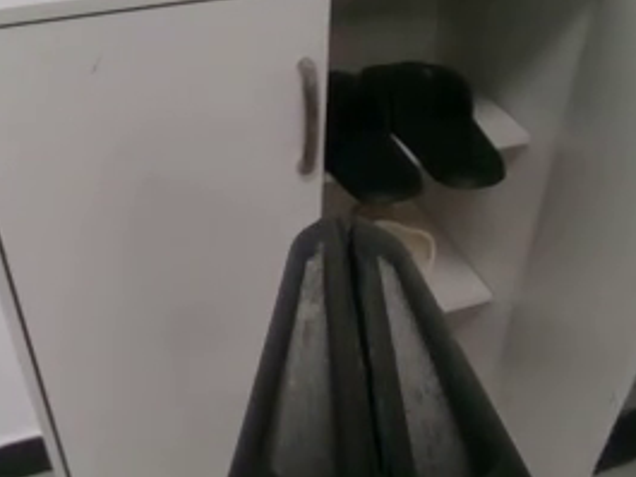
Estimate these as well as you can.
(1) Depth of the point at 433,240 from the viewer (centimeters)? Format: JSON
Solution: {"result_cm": 91.9}
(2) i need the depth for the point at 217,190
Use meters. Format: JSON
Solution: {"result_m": 0.550}
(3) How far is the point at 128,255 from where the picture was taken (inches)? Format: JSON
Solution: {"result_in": 21.8}
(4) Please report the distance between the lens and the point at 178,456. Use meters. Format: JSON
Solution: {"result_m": 0.713}
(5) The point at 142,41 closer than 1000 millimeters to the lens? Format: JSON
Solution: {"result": true}
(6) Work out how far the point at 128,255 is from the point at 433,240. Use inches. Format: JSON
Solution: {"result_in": 17.8}
